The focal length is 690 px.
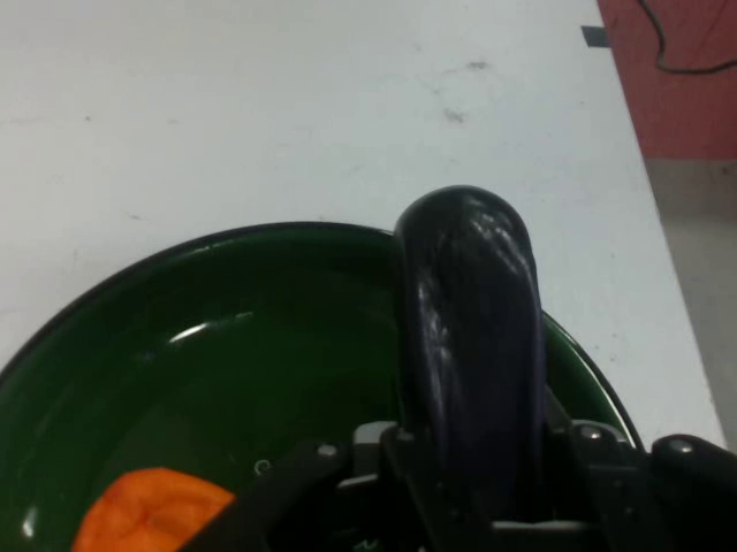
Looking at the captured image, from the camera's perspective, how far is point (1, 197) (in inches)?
10.98

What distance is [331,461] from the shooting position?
12.3 centimetres

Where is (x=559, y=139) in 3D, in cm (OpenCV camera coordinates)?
(8.6, -6.2, 31.7)

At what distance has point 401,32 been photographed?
0.341 meters

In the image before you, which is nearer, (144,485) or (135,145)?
(144,485)

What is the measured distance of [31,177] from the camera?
0.284m

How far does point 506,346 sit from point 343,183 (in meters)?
0.160

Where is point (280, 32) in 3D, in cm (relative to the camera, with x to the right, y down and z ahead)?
(-4.3, -11.7, 33.6)

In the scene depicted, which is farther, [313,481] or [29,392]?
[29,392]

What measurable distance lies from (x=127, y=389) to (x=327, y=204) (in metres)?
0.107

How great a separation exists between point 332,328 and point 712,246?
1.043m

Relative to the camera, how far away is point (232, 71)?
321 mm

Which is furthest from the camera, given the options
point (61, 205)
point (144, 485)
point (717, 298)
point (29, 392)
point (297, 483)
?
point (717, 298)

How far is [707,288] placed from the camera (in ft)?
3.573

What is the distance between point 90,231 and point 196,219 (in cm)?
4.0

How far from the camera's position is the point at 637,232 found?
0.969 feet

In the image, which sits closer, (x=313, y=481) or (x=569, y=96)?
(x=313, y=481)

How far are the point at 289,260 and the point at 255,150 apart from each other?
6.7 cm

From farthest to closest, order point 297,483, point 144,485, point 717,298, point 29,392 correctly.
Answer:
1. point 717,298
2. point 29,392
3. point 144,485
4. point 297,483

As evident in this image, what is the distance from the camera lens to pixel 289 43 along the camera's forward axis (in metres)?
0.333

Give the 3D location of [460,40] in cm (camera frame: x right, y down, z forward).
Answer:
(4.4, -11.5, 34.2)

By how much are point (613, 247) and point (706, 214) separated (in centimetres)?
98.8

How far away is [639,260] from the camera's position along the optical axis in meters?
0.289
